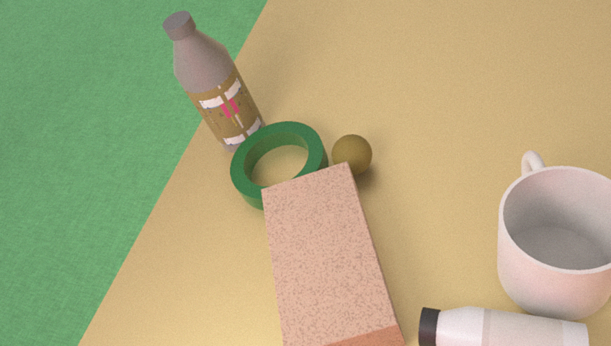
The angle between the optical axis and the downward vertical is 41°.
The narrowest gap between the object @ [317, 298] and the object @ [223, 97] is 11 centimeters.
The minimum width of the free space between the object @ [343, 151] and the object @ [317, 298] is 1 centimeter.
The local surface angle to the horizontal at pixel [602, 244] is 90°.
